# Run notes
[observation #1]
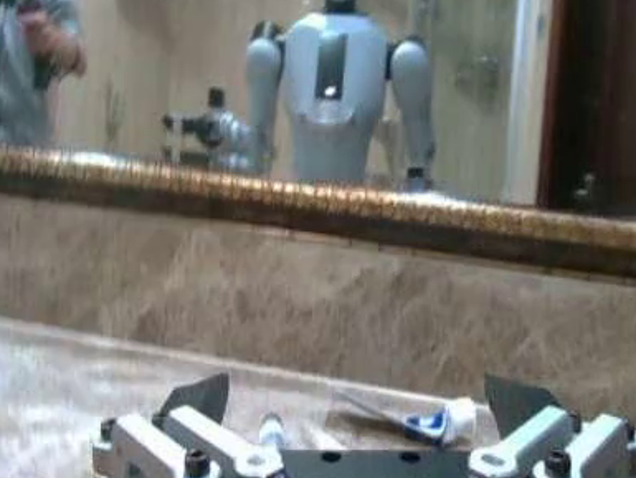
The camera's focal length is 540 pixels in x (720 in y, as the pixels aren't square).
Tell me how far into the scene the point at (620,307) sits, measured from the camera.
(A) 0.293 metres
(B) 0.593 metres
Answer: B
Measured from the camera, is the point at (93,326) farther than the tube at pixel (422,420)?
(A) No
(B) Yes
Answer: B
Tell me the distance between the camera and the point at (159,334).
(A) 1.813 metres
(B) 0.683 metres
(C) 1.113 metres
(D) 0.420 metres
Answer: B
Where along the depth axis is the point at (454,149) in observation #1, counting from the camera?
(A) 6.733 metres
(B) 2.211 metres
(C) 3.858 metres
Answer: B
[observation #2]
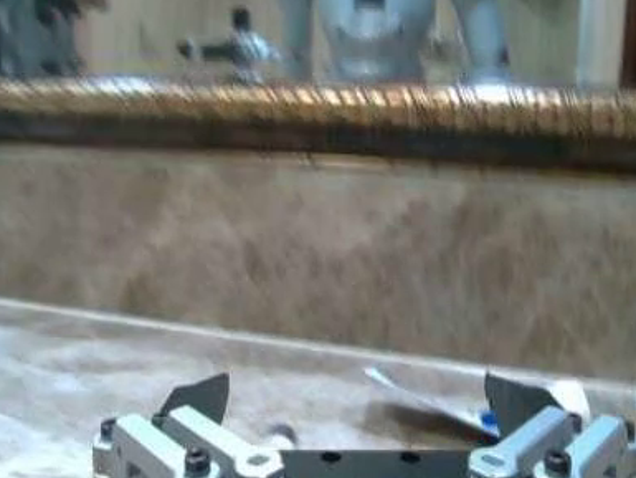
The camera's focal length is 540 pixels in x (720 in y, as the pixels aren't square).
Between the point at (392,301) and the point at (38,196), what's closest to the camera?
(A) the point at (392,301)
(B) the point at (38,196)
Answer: A
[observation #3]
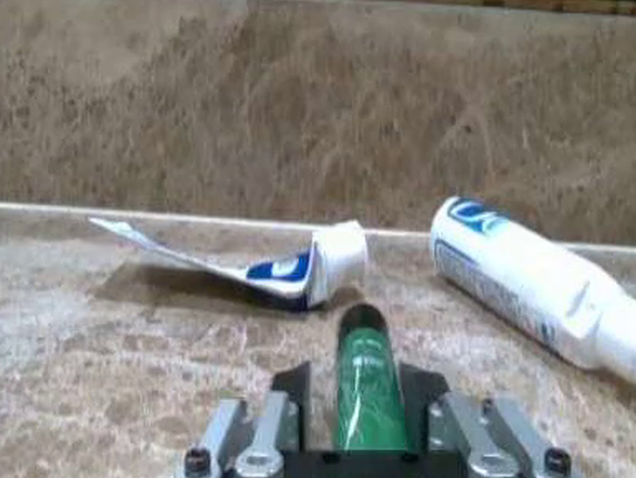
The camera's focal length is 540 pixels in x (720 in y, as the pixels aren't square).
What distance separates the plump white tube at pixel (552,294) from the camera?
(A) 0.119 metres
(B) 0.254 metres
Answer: B
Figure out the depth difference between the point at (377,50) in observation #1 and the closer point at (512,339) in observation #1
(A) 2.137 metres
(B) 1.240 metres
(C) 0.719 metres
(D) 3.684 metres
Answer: C
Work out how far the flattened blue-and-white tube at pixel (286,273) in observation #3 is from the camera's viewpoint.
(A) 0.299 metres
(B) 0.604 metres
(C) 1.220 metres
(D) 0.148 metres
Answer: A
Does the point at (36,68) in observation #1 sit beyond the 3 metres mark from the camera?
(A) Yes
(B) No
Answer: B
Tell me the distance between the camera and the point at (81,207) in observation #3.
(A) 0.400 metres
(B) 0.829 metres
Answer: A
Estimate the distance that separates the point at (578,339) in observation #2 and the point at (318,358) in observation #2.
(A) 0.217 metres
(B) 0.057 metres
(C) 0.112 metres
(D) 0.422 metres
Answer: A
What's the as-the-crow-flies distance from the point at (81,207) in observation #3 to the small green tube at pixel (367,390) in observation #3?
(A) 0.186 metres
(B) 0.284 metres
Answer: B
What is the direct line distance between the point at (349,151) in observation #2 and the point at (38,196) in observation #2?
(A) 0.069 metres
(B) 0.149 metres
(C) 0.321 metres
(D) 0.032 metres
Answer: C
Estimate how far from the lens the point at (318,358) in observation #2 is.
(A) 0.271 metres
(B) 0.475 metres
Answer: B
